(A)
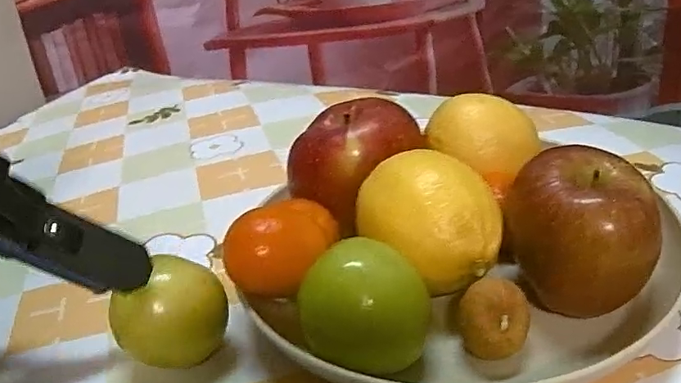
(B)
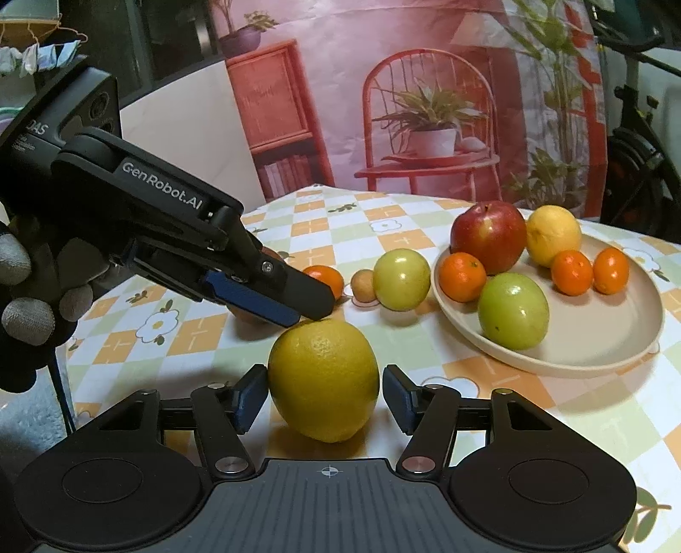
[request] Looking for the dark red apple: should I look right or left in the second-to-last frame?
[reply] Right
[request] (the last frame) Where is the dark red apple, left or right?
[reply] Right
